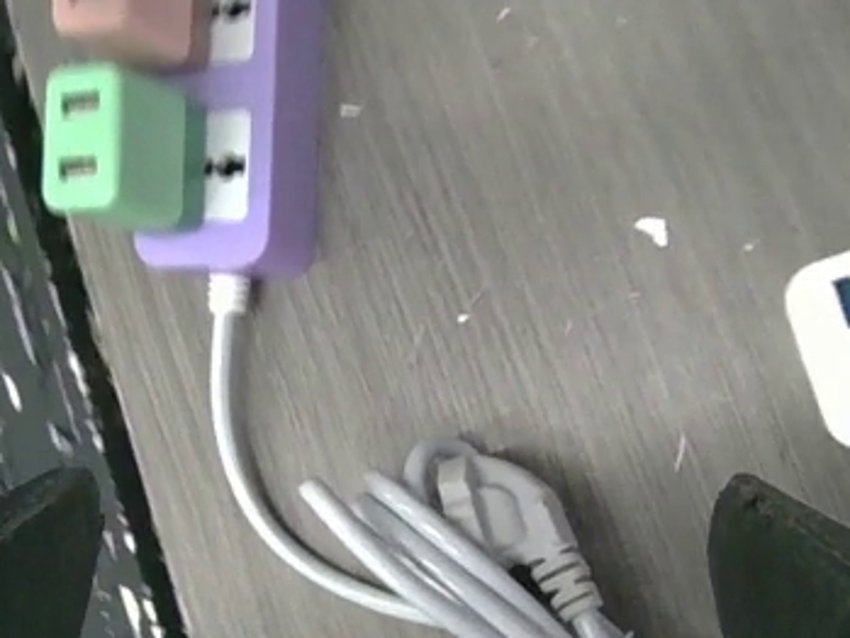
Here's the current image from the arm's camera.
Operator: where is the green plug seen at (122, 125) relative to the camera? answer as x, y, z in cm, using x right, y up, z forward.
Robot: (-7.9, 6.6, 28.5)
